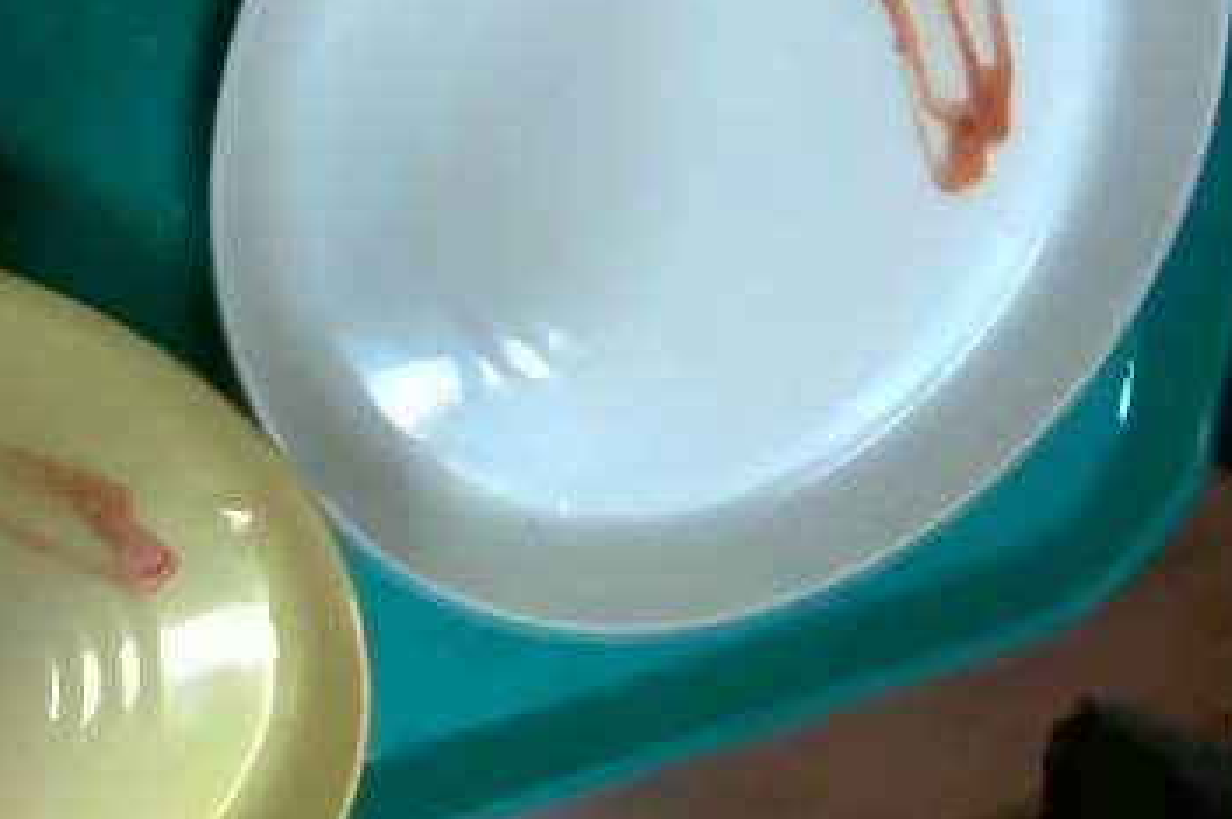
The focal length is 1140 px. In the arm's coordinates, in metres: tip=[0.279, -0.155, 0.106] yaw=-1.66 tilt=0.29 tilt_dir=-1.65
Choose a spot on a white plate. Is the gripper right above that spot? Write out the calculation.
White plate: pixel (659, 337)
Where the gripper would land: (303, 255)
Offset right in the image: about 0.069 m
Offset up in the image: about -0.026 m
Image right, in the arm's axes = (cos(yaw), sin(yaw)) = (cos(-1.66), sin(-1.66)) = (-0.089, -0.996)
Image up, in the arm's axes = (-sin(yaw), cos(yaw)) = (0.996, -0.089)
Move = offset right * image right + offset up * image up = 0.069 * (-0.089, -0.996) + (-0.026) * (0.996, -0.089) = (-0.032, -0.066) m
New position = tip + move = (0.279, -0.155) + (-0.032, -0.066) = (0.247, -0.221) m
Length of the move = sqrt((-0.032)^2 + (-0.066)^2) = 0.073 m
Lined up (within 0.02 m)? 0.073 >= 0.02, so no
